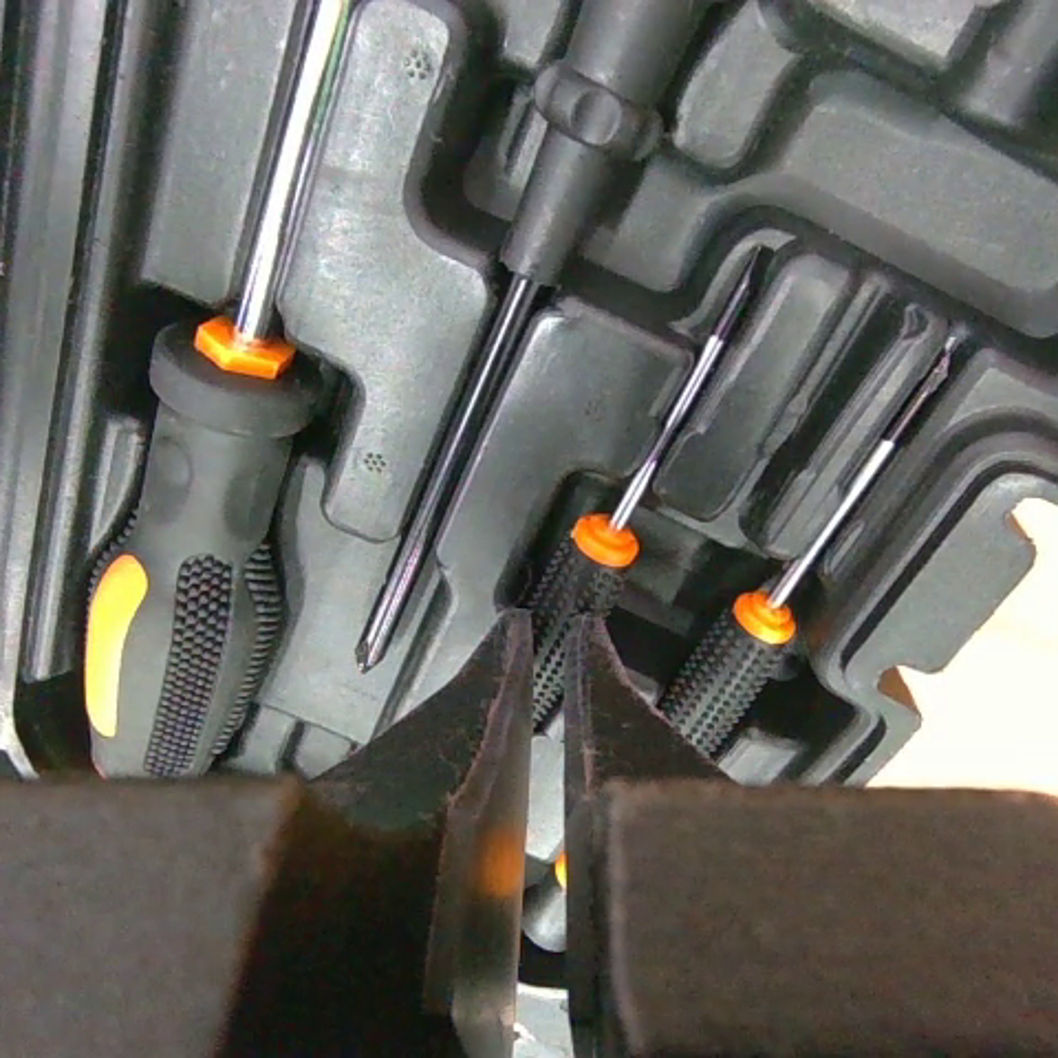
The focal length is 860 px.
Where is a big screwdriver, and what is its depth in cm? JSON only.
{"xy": [186, 600], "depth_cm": 14.4}
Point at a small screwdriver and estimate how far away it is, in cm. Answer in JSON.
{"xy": [724, 673], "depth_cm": 14.8}
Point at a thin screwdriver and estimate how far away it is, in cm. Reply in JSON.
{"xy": [598, 98], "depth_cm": 10.4}
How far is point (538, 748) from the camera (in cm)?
12.7
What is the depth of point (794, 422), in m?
0.132
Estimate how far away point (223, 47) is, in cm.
10.8
